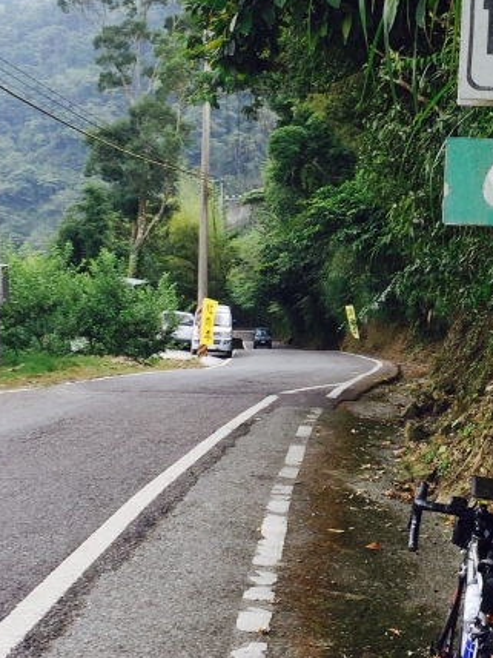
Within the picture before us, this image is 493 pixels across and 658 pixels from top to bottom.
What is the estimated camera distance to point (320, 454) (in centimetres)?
995

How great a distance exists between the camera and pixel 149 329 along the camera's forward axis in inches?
1178

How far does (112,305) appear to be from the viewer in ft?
93.8

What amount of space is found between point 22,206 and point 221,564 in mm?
69162

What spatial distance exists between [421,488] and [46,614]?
6.84 feet

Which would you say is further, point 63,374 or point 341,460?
point 63,374

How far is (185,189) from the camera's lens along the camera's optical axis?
190 feet

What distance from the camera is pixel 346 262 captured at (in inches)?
1017

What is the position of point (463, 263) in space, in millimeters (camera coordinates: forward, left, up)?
(8045, -1760, 531)

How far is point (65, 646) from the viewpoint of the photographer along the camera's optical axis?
444cm

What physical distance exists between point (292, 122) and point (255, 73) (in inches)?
975

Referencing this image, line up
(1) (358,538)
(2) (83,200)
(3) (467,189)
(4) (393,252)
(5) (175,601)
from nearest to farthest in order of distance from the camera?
(3) (467,189), (5) (175,601), (1) (358,538), (4) (393,252), (2) (83,200)

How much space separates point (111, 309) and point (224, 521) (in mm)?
22184

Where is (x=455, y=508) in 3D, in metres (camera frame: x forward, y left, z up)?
(3.45, -0.72, -0.61)

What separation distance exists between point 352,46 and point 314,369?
57.8ft

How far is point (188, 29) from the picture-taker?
11416 millimetres

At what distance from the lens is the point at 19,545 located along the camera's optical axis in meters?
5.97

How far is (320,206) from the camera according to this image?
82.9 feet

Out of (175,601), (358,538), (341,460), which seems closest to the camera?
(175,601)

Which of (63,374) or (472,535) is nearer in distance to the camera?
(472,535)

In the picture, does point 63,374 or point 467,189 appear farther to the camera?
point 63,374

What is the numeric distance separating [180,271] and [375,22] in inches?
1948

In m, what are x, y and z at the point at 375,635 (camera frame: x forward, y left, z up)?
(4.82, -0.62, -1.44)
